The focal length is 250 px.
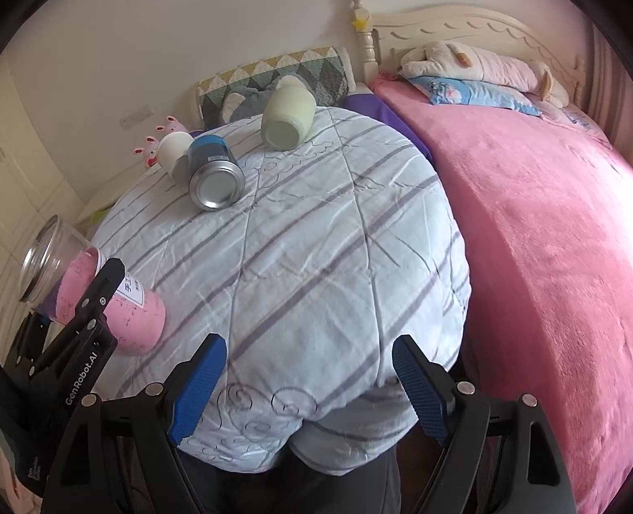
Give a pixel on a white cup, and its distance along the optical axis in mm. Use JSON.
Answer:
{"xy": [173, 149], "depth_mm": 317}

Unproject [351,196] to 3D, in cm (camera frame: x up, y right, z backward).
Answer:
(5.9, 3.4, -24.0)

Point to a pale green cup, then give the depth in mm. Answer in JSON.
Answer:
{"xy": [289, 118], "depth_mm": 298}

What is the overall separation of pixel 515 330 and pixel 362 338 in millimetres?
360

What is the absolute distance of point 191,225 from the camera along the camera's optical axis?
26.7 cm

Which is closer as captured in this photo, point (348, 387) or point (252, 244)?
point (348, 387)

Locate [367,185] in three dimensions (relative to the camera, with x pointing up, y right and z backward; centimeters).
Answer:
(7.3, 5.2, -24.8)

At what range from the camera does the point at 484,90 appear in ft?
2.35

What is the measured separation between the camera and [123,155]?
3.958ft

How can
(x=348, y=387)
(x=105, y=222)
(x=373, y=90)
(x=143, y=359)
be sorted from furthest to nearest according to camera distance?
(x=373, y=90) → (x=105, y=222) → (x=143, y=359) → (x=348, y=387)

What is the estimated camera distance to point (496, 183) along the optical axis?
44.1 centimetres

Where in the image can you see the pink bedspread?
(537, 237)

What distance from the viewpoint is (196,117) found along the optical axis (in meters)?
0.95

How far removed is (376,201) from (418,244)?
0.196 ft

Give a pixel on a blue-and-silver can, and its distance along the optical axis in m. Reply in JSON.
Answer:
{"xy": [214, 176], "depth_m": 0.244}

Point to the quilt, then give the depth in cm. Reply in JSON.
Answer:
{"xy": [313, 253], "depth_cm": 20.2}

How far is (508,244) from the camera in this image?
0.36 m

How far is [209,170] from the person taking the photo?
9.38 inches

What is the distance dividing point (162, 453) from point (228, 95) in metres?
1.16

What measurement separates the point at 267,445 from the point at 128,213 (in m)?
0.40

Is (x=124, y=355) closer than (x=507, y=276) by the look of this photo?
Yes

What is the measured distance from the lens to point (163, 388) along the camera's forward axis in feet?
0.22
